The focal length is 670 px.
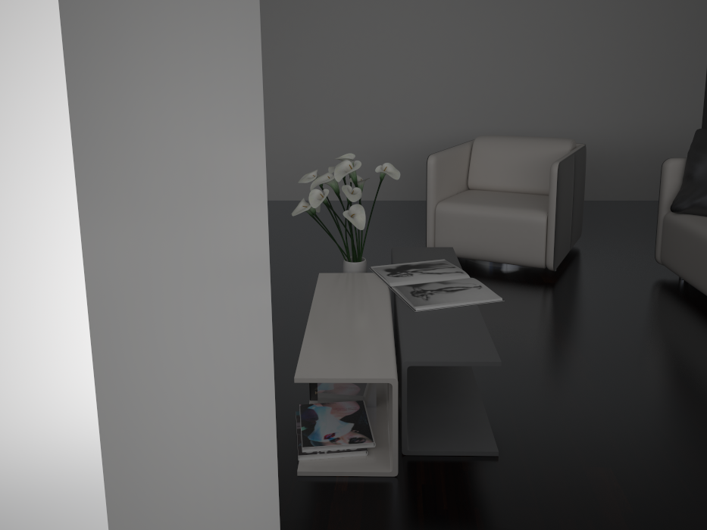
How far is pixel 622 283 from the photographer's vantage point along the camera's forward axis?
12.0ft

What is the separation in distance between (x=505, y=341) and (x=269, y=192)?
339 centimetres

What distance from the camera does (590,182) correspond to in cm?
569

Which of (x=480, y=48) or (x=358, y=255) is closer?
(x=358, y=255)

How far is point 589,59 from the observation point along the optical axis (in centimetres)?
538

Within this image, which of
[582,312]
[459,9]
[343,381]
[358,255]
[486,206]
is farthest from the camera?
[459,9]

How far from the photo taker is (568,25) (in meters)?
5.31

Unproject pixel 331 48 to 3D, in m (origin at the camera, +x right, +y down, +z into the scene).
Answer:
(-0.18, -1.83, 5.48)

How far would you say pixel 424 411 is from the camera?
2374 millimetres

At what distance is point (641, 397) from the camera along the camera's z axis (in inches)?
98.0

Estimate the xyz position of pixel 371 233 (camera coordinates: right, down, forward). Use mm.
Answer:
(130, -226, 4763)

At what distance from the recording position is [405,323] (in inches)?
92.2

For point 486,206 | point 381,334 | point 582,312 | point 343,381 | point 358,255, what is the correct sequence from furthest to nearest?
1. point 486,206
2. point 582,312
3. point 358,255
4. point 381,334
5. point 343,381

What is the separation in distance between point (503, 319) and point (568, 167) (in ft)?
3.59

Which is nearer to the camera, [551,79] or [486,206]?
[486,206]

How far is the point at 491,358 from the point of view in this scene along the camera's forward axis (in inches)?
81.6

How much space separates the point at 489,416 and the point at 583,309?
46.7 inches

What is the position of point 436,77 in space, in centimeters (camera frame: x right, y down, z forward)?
(70, -158, 551)

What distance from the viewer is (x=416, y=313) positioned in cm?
243

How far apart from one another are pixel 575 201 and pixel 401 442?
2.38 metres

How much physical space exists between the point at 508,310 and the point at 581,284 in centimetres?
60

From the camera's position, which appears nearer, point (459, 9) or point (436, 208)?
point (436, 208)

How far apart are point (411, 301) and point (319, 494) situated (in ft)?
2.63
